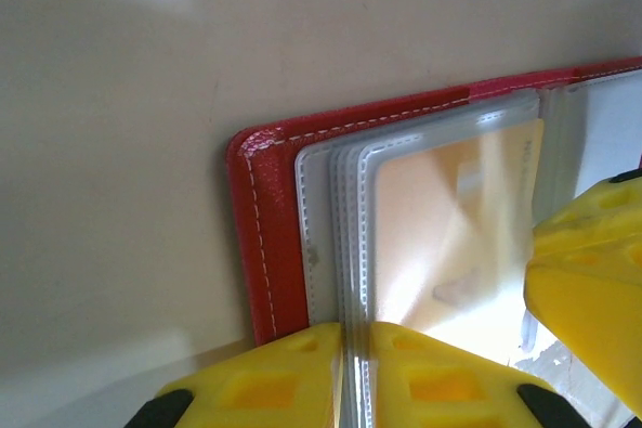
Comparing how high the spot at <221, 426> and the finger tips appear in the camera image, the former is lower.
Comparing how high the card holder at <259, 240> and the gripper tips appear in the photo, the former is higher.
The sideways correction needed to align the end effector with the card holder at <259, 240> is 17 millimeters left.
